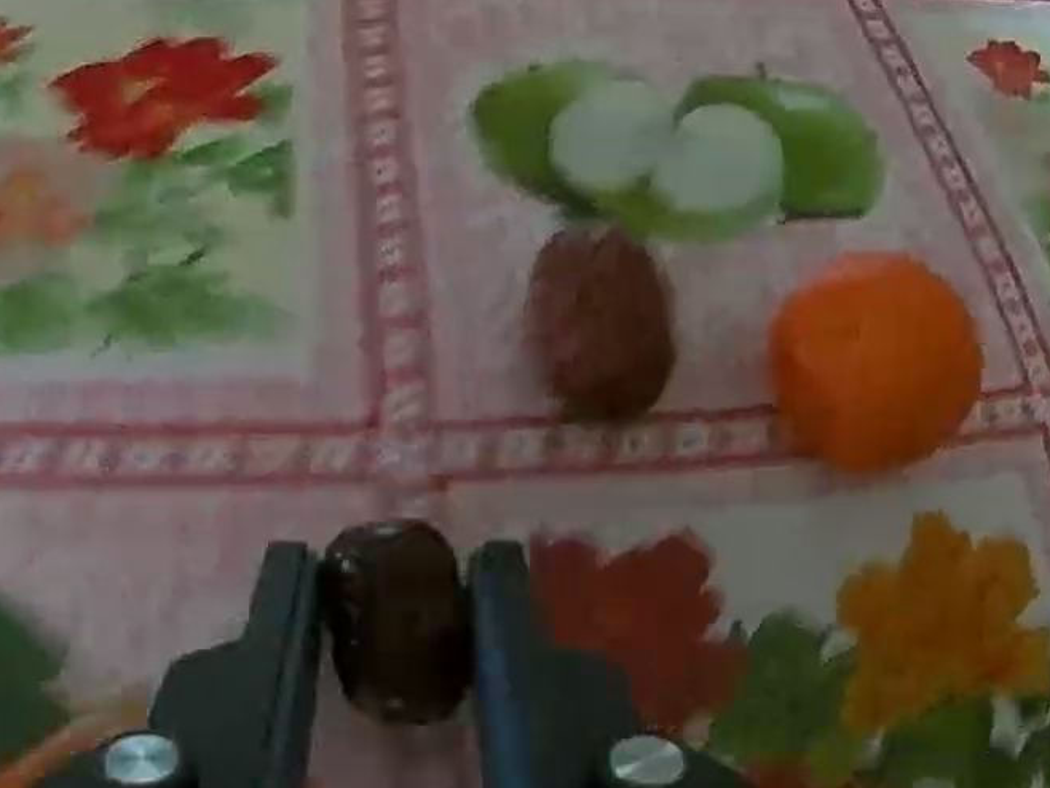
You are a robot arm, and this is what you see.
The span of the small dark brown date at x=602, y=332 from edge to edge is 2.2 centimetres.
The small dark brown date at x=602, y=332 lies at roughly 13.9 centimetres from the camera.
